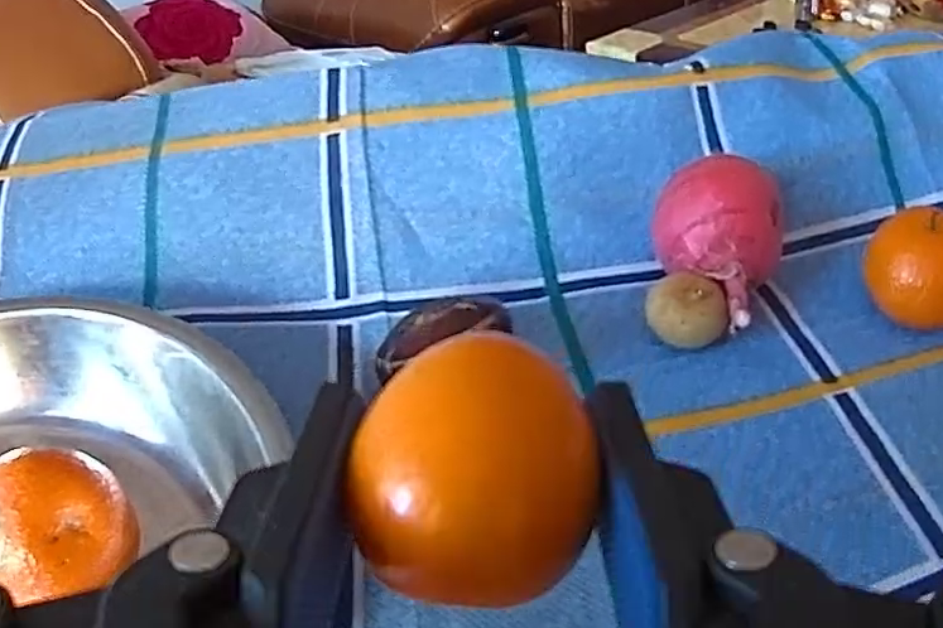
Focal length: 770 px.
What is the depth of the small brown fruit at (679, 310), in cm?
25.7
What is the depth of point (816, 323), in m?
0.257
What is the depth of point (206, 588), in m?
0.069
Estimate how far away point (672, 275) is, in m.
0.258
